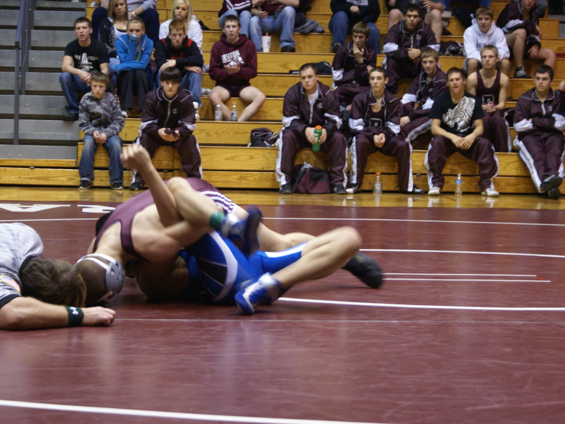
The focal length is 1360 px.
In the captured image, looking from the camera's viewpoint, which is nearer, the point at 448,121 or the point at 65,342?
the point at 65,342

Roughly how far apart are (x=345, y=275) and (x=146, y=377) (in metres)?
3.26

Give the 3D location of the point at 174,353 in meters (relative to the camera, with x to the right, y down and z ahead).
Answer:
(-0.34, 0.44, 4.25)

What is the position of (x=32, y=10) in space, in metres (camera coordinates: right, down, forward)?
(-3.59, -2.89, 19.57)

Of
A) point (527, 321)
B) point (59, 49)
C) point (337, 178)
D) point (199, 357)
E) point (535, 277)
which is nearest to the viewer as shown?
point (199, 357)

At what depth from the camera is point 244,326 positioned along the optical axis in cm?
494

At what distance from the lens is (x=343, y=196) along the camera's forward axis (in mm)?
14618

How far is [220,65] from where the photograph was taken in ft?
55.0

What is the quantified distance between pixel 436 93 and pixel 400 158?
1.26m

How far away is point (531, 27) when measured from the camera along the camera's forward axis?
719 inches

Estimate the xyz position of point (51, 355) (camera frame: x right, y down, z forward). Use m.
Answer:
(-0.71, 0.44, 4.19)

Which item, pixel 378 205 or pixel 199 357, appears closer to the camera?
pixel 199 357

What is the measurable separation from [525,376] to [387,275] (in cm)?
288

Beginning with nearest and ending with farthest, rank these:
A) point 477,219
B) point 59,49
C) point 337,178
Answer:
point 477,219
point 337,178
point 59,49

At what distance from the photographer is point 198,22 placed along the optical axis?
17.7m

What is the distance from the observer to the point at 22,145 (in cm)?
1614

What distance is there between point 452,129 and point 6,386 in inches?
484

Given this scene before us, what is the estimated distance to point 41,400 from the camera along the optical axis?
3460 millimetres

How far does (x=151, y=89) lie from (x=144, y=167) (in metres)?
11.8

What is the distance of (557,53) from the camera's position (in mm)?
19162

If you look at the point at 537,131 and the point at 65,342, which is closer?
the point at 65,342

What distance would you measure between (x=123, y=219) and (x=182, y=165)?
32.1 feet

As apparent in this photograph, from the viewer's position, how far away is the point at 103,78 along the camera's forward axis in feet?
50.2
